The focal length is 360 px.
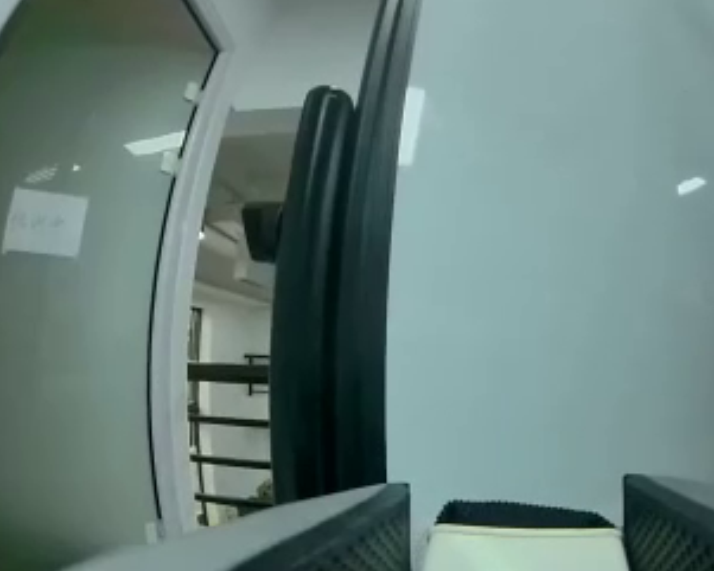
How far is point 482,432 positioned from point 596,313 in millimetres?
71

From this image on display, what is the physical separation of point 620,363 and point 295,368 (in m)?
0.131

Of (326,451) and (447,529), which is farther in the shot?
(326,451)

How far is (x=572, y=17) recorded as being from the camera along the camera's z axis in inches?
6.15

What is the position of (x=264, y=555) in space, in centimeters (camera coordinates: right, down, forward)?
(-1.9, 4.4, 5.5)

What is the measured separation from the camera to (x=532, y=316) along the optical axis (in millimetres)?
130

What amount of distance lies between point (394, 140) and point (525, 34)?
9.9cm

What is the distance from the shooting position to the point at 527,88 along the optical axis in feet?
0.489

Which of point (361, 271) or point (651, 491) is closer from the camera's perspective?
point (651, 491)

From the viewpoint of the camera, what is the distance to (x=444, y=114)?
149 mm

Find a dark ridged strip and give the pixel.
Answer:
[525,520]

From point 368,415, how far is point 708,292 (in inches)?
6.86

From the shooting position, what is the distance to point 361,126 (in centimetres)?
14.7

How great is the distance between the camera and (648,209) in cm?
13.2

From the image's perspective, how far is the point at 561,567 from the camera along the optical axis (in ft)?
0.171

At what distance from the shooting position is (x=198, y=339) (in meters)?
4.795

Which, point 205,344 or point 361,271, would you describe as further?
point 205,344

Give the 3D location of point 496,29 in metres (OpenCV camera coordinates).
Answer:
(0.060, -0.136, 0.157)
